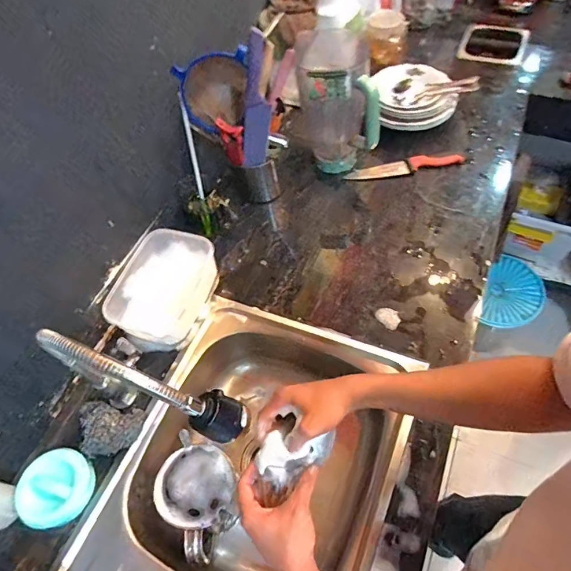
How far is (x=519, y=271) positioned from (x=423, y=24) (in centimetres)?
85.5

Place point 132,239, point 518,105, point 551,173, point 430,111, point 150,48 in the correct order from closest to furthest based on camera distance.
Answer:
1. point 150,48
2. point 132,239
3. point 430,111
4. point 518,105
5. point 551,173

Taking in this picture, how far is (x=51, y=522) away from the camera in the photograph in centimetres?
57.1

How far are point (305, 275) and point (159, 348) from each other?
29.6cm

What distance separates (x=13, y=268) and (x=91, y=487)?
333 mm

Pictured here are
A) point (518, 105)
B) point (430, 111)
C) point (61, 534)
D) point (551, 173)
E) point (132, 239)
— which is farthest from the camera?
point (551, 173)

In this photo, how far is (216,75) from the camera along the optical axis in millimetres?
787

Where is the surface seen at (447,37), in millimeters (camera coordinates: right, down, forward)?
(473, -720, 1201)

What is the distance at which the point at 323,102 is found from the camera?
2.519ft

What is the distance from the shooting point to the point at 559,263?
4.825 ft

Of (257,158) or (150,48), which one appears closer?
(150,48)

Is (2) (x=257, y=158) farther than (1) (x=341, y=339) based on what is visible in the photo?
Yes

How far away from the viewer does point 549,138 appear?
1.495m

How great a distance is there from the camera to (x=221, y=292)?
790 mm

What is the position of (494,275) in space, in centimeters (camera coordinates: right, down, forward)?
(73.0, -3.3, 140.9)

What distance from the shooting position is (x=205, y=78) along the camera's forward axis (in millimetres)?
791

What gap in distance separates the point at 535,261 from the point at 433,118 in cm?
86.2

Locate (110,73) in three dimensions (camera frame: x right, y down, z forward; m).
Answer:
(-0.256, -0.311, 0.621)

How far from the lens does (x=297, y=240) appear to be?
0.823 meters

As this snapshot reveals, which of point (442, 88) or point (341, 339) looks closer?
point (341, 339)

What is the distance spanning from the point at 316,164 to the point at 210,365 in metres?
0.490

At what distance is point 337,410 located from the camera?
47.6 centimetres

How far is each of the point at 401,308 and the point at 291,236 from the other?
26.3cm
